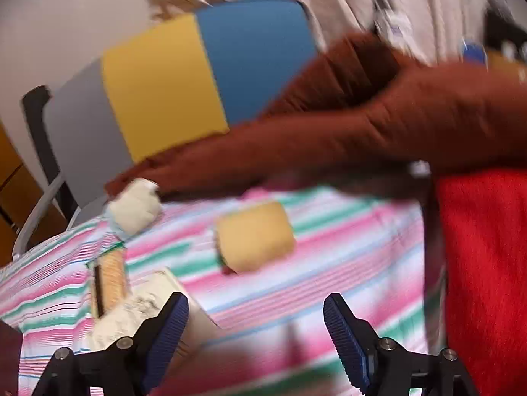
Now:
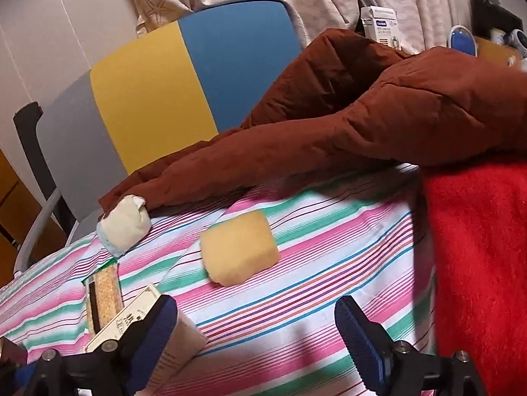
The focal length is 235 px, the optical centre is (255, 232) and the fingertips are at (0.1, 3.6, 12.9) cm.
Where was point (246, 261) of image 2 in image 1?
[263, 250]
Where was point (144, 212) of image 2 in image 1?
[155, 197]
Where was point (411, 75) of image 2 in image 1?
[430, 84]
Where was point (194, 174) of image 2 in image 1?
[210, 163]
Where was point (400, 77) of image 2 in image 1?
[420, 84]
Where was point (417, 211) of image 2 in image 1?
[428, 211]
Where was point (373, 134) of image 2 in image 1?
[393, 136]
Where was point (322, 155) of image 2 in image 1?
[341, 151]
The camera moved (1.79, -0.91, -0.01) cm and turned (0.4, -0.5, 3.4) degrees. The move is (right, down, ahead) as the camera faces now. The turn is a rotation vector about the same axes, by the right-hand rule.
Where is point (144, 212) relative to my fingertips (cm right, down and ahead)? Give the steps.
Match in image 1: (155, 197)
Lens distortion: too large to triangulate
Depth by eye ≈ 28.1 cm
Right of the camera ≈ -14.4 cm
Down from the camera ≈ -2.6 cm
From the fingertips = (right, down, depth) − fingertips = (-14.4, -2.6, 28.1) − (0.1, 3.6, 12.9) = (-14.5, -6.2, 15.2) cm
Is that point where the fingertips would close? no
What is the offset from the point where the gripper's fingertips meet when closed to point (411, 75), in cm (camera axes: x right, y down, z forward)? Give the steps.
Match in image 1: (430, 84)
Lens distortion: too large to triangulate
Depth by eye ≈ 13.8 cm
Right of the camera ≈ 13.8 cm
Down from the camera ≈ -13.9 cm
From the fingertips = (right, down, depth) − fingertips = (13.8, -13.9, 13.8) − (0.1, 3.6, 12.9) = (13.7, -17.5, 0.9) cm
Is that point where the fingertips would close? no
